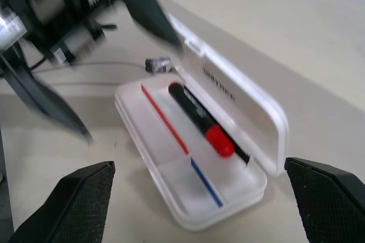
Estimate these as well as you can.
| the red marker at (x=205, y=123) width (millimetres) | 18 |
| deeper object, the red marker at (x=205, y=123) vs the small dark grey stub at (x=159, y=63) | small dark grey stub |
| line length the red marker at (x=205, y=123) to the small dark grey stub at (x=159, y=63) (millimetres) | 134 |
